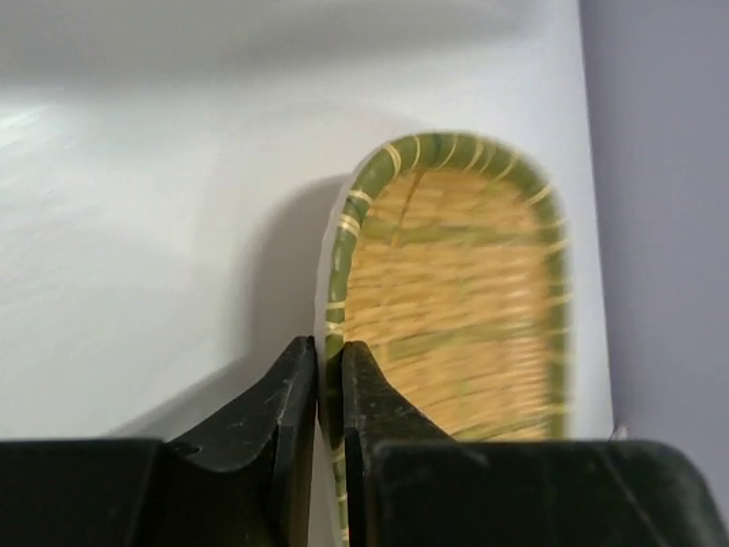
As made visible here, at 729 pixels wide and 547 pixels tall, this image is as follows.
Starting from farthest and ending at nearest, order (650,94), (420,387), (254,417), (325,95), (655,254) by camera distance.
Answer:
(655,254) → (650,94) → (420,387) → (325,95) → (254,417)

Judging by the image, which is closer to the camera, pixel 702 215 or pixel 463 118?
pixel 463 118

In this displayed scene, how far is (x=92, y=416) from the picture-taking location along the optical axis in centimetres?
11.8

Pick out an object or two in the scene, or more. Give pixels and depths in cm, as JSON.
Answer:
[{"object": "woven plate", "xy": [462, 285], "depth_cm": 22.8}]

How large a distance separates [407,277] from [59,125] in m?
0.128

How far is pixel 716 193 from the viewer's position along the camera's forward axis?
40.8cm

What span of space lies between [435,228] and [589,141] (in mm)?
275

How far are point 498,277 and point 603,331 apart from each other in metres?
0.264

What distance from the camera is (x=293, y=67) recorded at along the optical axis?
0.172 meters

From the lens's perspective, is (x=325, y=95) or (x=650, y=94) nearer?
(x=325, y=95)

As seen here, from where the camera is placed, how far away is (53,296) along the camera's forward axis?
0.369ft

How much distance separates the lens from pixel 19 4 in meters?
0.109

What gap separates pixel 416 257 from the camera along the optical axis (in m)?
0.209

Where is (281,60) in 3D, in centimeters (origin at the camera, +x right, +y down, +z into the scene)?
(-2.6, -6.7, 16.8)

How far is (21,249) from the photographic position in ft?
0.353

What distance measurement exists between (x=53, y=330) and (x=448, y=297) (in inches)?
5.96

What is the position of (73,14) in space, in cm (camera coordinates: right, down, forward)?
(-6.5, -5.8, 11.8)

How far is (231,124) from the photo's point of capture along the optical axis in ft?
0.497
